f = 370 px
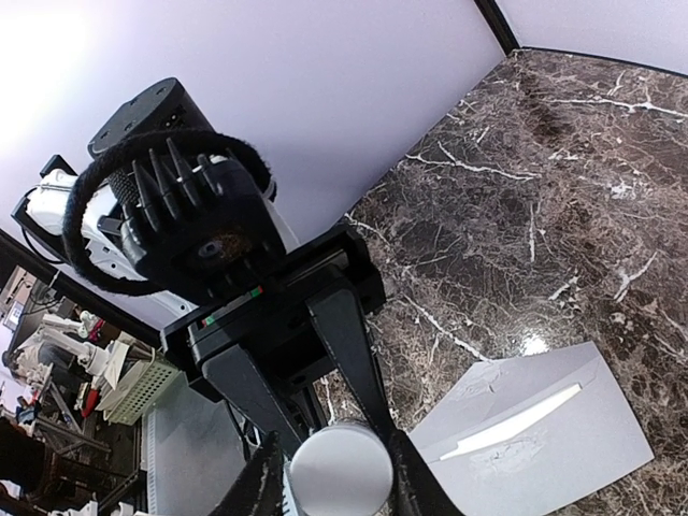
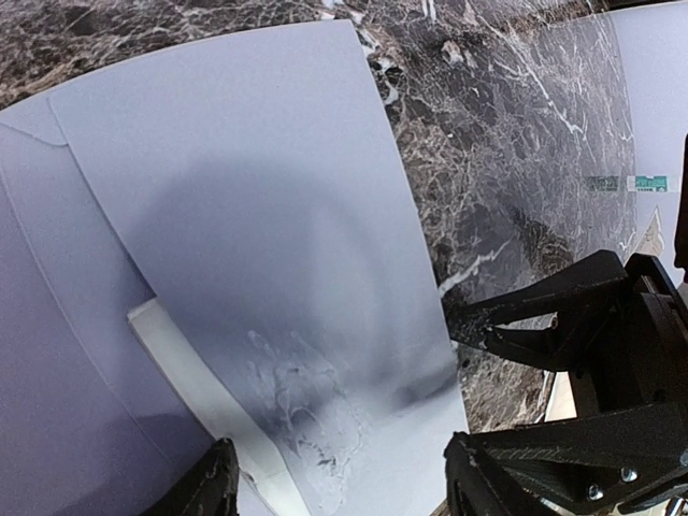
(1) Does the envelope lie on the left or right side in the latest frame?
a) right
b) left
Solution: b
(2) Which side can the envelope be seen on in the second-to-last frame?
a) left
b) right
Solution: b
